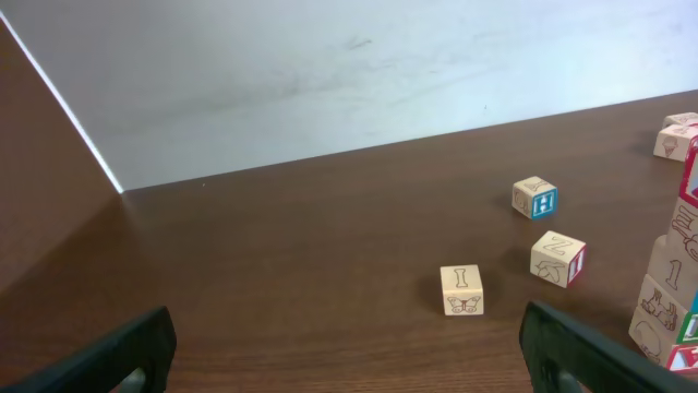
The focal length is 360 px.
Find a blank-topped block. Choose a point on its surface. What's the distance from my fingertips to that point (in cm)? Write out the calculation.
Where the fingertips would meet: pixel (346, 322), depth ≈ 9.5 cm
Blank-topped block: pixel (461, 284), depth ≈ 27.7 cm
Forward = object depth - fingertip depth = 27.7 - 9.5 = 18.2 cm
Right of the fingertips ≈ 8.9 cm
Down from the fingertips ≈ 3.4 cm
Straight-line distance = √(forward² + right² + down²) = √(18.2² + 8.9² + 3.4²) = 20.5 cm
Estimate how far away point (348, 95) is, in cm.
57.9
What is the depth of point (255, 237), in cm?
45.2
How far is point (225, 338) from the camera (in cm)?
31.9
